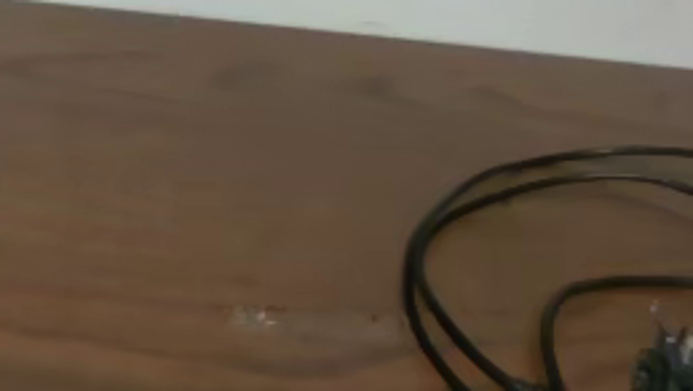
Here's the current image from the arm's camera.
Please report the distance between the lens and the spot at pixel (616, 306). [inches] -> 16.2
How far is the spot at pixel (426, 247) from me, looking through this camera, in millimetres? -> 420
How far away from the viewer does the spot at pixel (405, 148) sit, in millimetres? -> 493
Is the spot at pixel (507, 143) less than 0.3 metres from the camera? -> no
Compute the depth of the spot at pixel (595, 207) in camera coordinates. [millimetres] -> 475
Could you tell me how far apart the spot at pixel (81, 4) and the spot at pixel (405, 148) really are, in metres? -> 0.257
